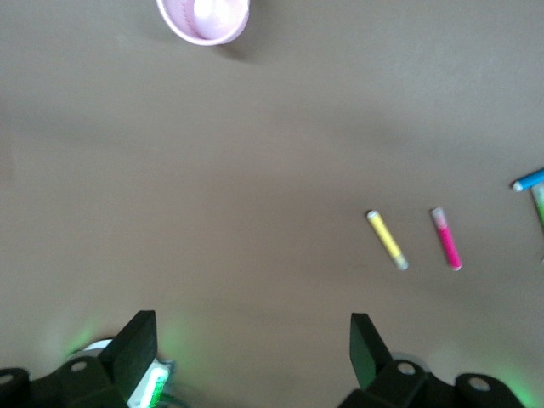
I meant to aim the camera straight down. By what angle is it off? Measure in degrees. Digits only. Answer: 25
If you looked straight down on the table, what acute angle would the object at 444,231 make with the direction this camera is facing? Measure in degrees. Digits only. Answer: 24
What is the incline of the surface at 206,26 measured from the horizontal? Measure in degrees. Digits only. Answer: 4
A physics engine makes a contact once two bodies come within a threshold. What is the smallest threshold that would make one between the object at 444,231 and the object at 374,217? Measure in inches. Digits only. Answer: 2.6
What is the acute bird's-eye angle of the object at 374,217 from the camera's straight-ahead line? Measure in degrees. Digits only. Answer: 30
